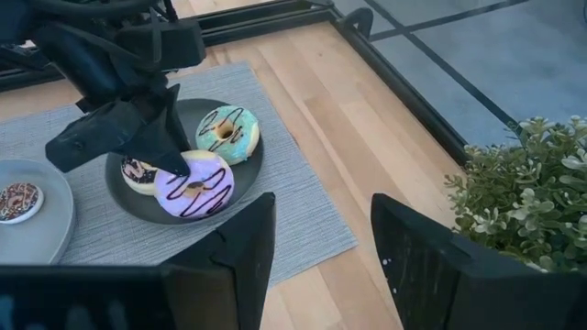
Gripper pointing at the blue donut at (227, 132) with under 5 cm of offset from its axis? Write 1 for yes and 0 for no.
Answer: 0
sideways move needed to align with the potted plant at (506, 189) in centimeters? Use a full sentence.
Answer: The side offset from the fingertips to the potted plant at (506, 189) works out to 14.2 cm right.
How far does the hand have to reach forward to get level with the potted plant at (506, 189) in centimeters? Use a full sentence.
Answer: For the fingertips to be even with the potted plant at (506, 189), the arm must advance 9.6 cm.
How far forward, along the gripper's axis, is the blue donut at (227, 132) from the tips of the jaws in centimeters? Use a full sentence.
Answer: The approach depth from the fingertips to the blue donut at (227, 132) is about 28.7 cm.
